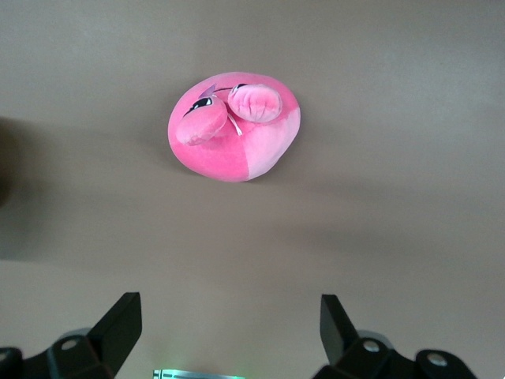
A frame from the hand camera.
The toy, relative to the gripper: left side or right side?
Left
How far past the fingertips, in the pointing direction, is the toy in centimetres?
~18.9cm
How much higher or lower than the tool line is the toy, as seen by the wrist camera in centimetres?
11.2cm up
